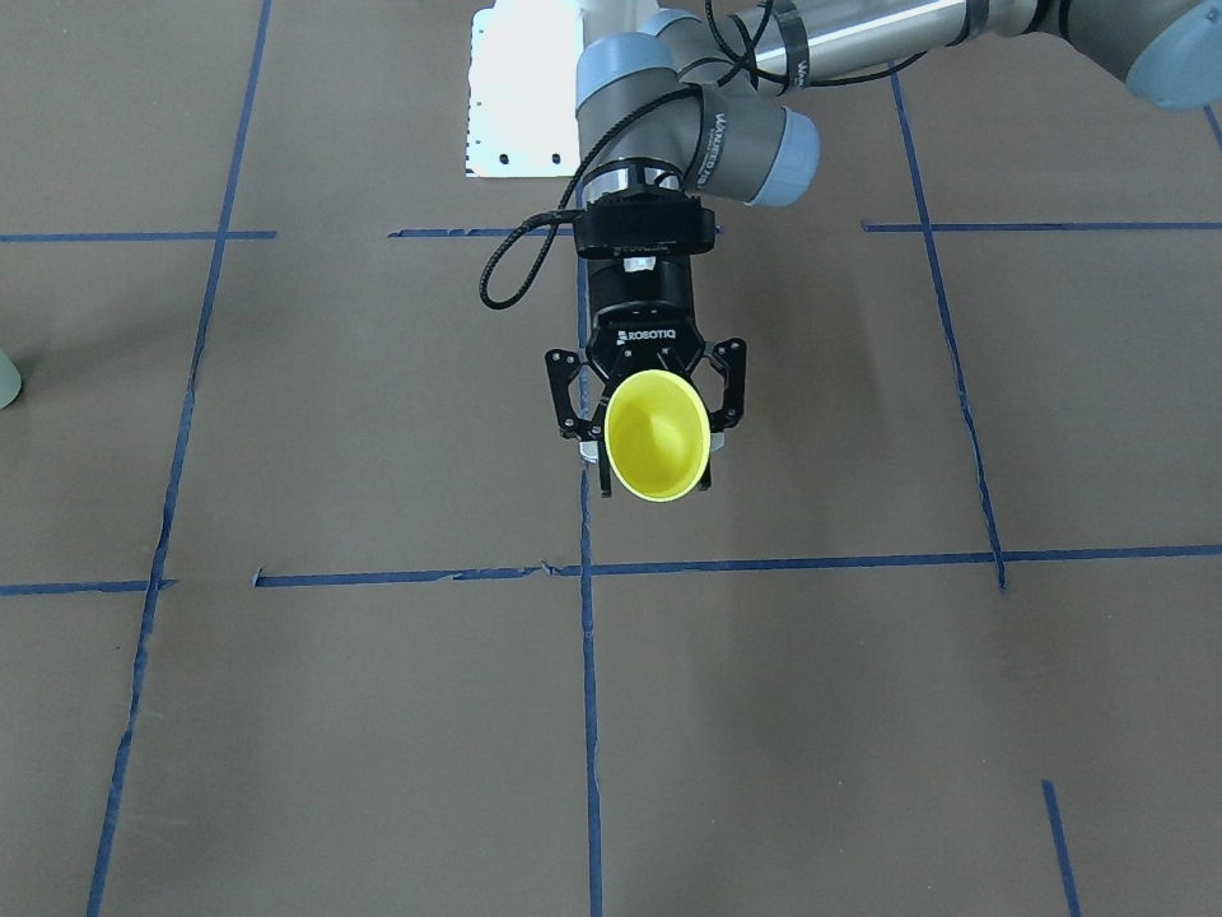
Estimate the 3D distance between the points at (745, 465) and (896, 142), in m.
0.481
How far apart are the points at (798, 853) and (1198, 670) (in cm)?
41.6
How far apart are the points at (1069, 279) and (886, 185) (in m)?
0.236
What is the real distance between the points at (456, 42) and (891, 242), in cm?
60.2
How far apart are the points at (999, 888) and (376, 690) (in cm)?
55.7
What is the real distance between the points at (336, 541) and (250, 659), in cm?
12.7
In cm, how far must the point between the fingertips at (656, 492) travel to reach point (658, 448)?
5.1
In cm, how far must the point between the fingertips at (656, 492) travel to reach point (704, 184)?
24.6
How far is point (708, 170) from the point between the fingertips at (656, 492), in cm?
24.9
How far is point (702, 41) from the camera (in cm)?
73.8
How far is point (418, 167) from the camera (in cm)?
102.2
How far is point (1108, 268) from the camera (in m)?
1.010
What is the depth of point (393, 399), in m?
0.898
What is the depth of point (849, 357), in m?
0.945
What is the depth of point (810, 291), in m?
0.975
